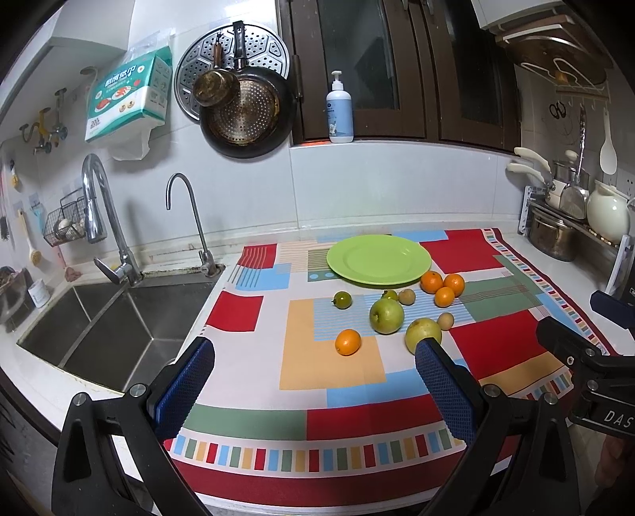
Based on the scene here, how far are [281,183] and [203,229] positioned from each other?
248 millimetres

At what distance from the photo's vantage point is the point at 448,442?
6.78 inches

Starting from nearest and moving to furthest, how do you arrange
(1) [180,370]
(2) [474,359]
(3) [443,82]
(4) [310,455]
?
1. (1) [180,370]
2. (4) [310,455]
3. (2) [474,359]
4. (3) [443,82]

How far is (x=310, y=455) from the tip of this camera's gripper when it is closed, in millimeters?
156

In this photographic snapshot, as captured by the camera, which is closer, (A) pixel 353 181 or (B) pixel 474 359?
(B) pixel 474 359

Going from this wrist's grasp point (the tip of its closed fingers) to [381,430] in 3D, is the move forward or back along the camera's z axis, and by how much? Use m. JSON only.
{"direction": "forward", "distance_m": 0.072}

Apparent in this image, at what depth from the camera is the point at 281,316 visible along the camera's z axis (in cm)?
38.1

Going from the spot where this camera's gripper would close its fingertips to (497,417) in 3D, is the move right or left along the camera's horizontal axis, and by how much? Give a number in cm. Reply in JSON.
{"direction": "right", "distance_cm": 5.5}

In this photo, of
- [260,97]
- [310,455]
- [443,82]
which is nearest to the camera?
[310,455]

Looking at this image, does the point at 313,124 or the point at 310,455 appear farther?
the point at 313,124

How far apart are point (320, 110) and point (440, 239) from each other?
1.480 feet

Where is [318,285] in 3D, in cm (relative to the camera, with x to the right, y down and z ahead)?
(0.8, 3.0, 45.1)

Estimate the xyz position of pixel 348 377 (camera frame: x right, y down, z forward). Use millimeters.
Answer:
(41, 129, 270)

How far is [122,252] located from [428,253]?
773 mm

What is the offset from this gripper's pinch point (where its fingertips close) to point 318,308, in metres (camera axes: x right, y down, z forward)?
(0.006, 0.028, 0.263)

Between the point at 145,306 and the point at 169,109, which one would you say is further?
the point at 145,306

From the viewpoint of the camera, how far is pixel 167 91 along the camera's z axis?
1.303ft

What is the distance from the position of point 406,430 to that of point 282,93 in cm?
60.2

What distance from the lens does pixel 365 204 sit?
58.4cm

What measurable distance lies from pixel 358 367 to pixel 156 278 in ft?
1.910

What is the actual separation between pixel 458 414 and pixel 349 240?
1.726 ft

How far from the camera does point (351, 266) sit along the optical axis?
1.618 ft

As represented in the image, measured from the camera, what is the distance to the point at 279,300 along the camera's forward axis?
1.386ft

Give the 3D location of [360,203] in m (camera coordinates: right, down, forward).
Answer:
(0.113, -0.165, 0.583)

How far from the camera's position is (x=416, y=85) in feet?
1.564

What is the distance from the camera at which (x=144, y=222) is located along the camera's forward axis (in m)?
0.586

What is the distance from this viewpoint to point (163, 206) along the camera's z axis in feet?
1.862
